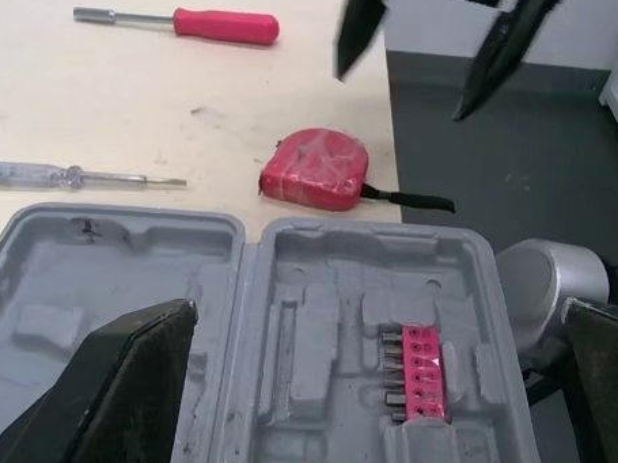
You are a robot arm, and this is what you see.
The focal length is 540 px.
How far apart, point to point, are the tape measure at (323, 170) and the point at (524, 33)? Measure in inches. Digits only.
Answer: 5.0
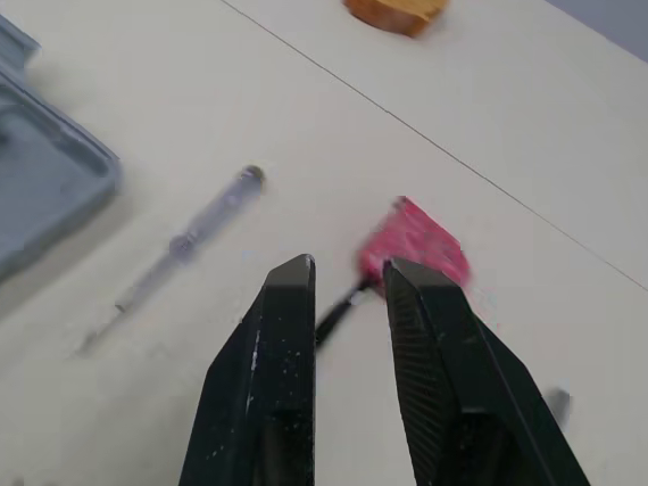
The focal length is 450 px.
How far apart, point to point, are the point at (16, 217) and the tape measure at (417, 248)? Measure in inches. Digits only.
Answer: 7.7
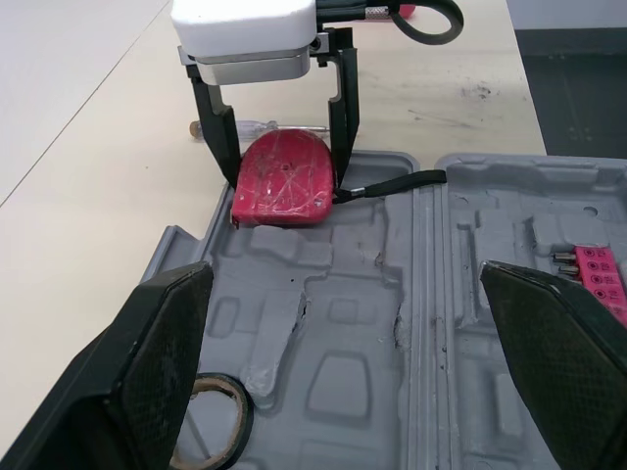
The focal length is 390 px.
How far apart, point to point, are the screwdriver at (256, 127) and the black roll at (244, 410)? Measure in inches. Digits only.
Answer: 8.0
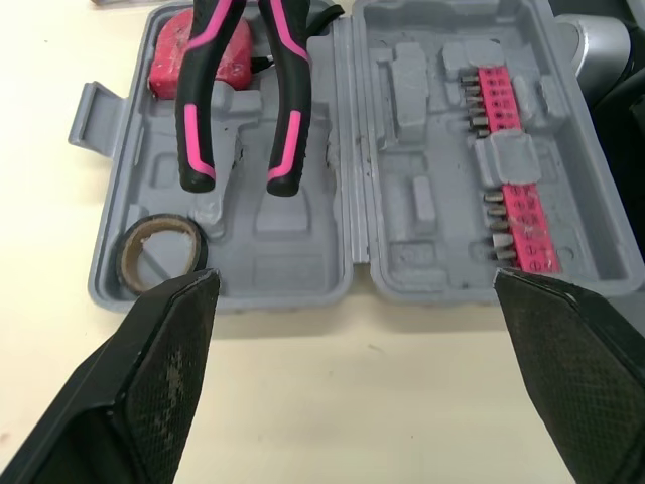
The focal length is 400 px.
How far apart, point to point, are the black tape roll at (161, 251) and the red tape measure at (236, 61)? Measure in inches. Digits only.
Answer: 4.7
